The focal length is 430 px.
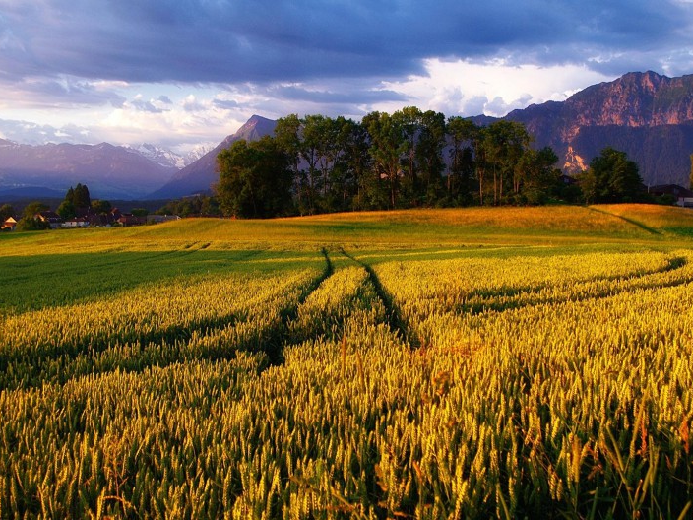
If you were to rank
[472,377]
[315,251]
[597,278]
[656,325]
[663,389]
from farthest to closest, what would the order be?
1. [315,251]
2. [597,278]
3. [656,325]
4. [472,377]
5. [663,389]

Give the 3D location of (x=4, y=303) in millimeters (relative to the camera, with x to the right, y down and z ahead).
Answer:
(-7841, 1008, 10232)

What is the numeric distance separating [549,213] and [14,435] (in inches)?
2479

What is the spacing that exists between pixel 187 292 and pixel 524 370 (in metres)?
9.14

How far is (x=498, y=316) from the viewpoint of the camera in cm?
615

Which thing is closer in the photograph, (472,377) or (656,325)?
(472,377)

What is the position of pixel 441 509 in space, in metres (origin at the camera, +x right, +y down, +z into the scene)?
(0.43, 1.11, 1.90)

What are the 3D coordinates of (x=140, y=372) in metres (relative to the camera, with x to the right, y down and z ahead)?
(-2.21, 1.21, 4.73)

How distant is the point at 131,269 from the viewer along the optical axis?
1932 cm

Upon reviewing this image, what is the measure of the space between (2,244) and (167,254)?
1279 inches

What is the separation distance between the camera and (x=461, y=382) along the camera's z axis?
3.34m

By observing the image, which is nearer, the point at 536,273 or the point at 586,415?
the point at 586,415

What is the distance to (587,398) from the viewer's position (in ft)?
8.97

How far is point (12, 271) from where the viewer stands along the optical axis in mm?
20464

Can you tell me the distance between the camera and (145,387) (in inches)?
155

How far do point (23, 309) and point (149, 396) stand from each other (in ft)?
25.1

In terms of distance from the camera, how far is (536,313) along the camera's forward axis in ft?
20.3

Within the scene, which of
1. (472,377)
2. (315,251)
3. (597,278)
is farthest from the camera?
(315,251)

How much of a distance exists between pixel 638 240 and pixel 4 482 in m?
48.8

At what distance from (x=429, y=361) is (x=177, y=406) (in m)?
2.19

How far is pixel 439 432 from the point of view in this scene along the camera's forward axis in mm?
2460

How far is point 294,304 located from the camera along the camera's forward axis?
867 centimetres
